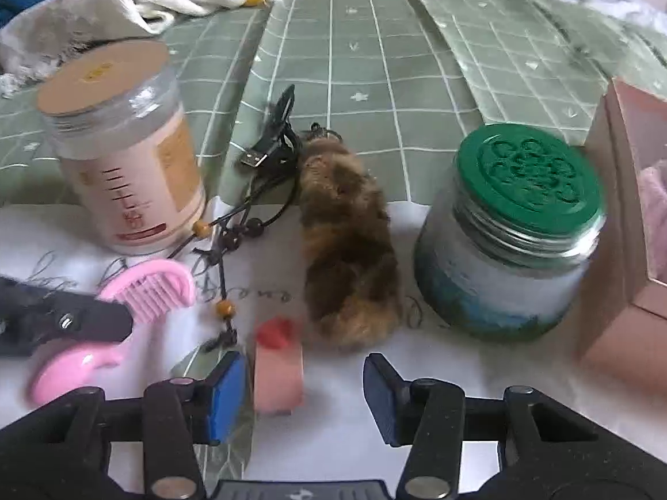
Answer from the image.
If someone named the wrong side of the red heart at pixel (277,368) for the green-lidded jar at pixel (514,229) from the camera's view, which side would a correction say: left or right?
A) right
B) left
A
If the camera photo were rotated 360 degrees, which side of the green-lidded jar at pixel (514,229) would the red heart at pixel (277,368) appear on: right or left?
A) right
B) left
B
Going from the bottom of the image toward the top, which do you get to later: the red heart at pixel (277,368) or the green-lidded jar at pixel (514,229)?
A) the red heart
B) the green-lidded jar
B
